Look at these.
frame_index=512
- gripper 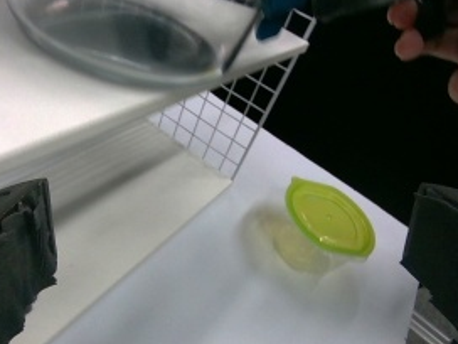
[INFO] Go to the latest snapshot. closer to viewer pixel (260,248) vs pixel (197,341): Pixel (197,341)
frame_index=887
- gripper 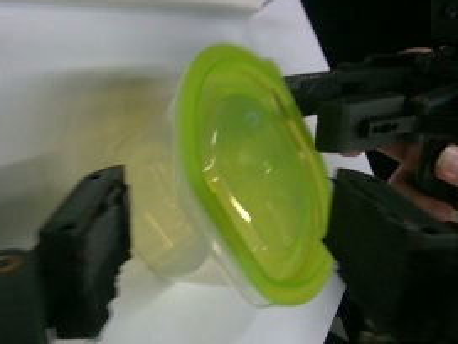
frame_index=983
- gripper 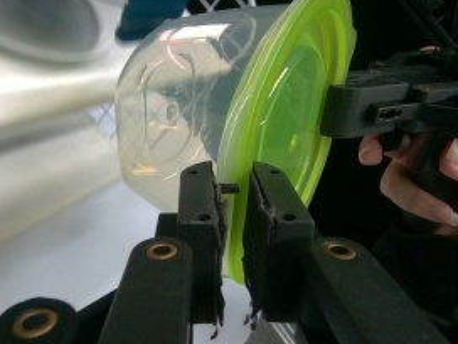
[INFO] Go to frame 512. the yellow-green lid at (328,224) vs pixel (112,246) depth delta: 0.074 metres
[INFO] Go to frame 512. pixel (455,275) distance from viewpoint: 0.078 metres
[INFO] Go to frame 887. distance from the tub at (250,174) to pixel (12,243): 0.089 metres
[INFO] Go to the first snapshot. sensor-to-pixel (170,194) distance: 0.398 metres
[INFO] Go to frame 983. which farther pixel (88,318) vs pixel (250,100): Pixel (250,100)
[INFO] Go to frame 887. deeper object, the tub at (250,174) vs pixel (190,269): Pixel (190,269)
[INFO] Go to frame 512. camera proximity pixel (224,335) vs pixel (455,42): Pixel (455,42)
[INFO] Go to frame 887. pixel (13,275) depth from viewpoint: 0.060 metres
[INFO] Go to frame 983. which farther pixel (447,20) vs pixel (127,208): Pixel (447,20)
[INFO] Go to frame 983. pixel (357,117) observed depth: 0.177 metres
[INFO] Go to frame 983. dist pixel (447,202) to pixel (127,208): 0.318 metres
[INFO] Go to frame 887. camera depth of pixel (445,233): 0.075 metres
